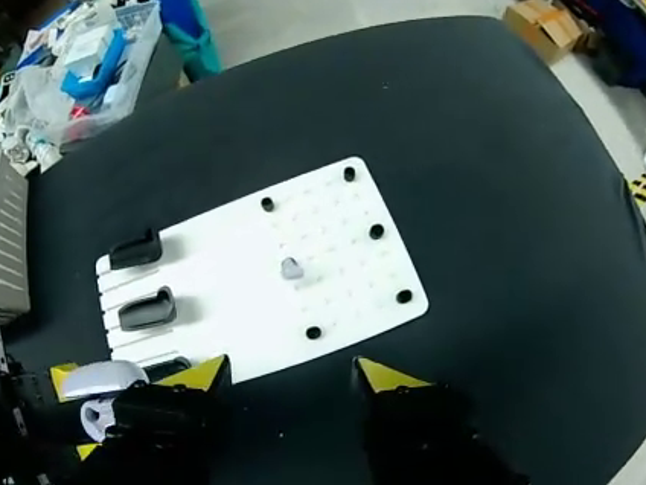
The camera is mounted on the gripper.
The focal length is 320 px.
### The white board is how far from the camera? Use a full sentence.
By my estimate, the white board is 27 cm from the camera.

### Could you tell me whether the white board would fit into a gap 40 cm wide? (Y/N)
Y.

